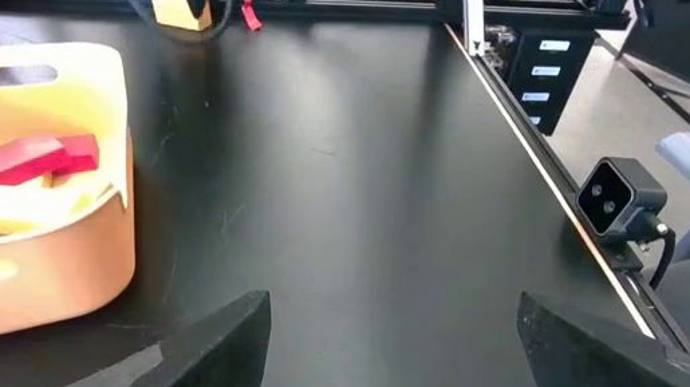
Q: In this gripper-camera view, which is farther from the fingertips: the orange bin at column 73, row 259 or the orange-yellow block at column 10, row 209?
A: the orange-yellow block
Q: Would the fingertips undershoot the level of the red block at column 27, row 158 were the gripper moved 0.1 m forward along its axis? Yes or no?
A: yes
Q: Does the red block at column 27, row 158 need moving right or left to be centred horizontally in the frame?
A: right
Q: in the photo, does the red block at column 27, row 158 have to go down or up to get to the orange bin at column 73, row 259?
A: down
